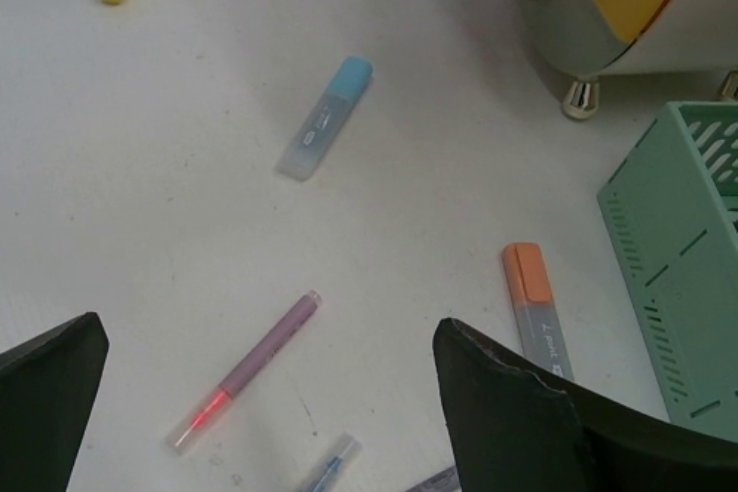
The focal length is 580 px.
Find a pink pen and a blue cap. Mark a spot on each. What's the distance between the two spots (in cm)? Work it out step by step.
Pink pen: pixel (241, 376), depth ≈ 32.6 cm
Blue cap: pixel (354, 76), depth ≈ 43.7 cm
Gap in the image plane ≈ 21.8 cm
Depth gap = 43.7 − 32.6 = 11.1 cm
Distance = √(gap in the image plane² + depth gap²) = √(21.8² + 11.1²) = 24.5 cm
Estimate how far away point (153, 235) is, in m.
0.381
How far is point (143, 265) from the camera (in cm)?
37.0
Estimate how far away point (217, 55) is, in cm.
47.1
